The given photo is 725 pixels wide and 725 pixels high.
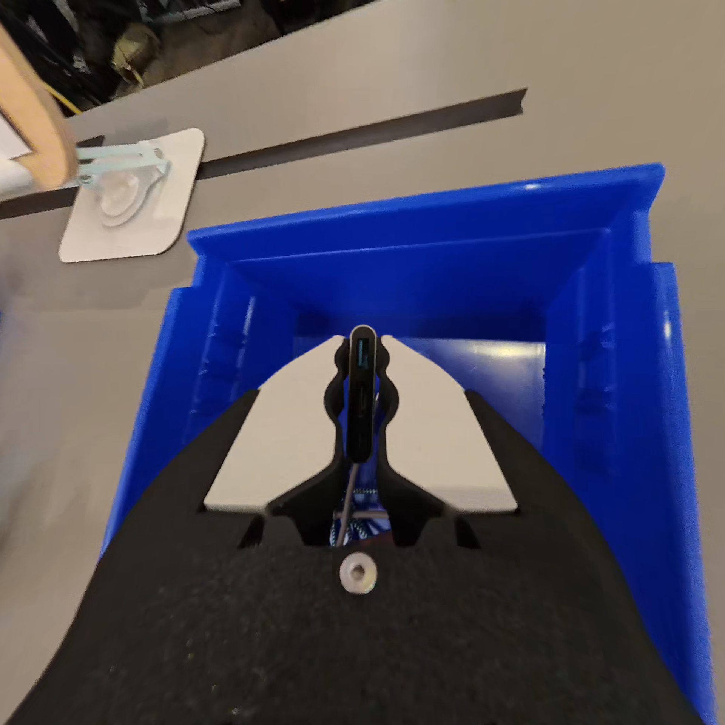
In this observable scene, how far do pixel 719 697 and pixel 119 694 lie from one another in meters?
0.239

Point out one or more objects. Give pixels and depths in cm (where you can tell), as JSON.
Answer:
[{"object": "thin grey cable", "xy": [347, 506]}, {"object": "blue-and-white braided cable", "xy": [366, 491]}, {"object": "slim black USB hub", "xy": [361, 392], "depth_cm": 12.9}, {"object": "blue bin", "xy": [431, 219], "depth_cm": 13.3}]

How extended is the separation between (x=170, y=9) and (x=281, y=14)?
1.252 metres

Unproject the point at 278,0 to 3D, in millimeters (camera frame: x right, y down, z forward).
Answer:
(-397, -1700, 1431)

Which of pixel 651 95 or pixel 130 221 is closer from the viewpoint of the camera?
pixel 651 95

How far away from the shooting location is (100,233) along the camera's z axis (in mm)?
391

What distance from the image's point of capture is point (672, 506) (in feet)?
0.274

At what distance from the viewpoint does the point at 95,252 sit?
1.266 ft

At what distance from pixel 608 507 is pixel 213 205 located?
1.329ft

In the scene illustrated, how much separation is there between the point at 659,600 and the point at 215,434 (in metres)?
0.131

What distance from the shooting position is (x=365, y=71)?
0.978 feet

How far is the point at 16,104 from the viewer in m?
0.187

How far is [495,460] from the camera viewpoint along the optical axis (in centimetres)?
7.3

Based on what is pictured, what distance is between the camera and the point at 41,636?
281 millimetres

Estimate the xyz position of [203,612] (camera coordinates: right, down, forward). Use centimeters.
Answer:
(-2.3, 3.7, 4.5)

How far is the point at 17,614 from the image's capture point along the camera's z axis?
0.977 feet

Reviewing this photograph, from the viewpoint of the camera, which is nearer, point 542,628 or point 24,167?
point 542,628

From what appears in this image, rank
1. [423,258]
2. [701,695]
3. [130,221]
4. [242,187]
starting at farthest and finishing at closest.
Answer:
[130,221]
[242,187]
[423,258]
[701,695]
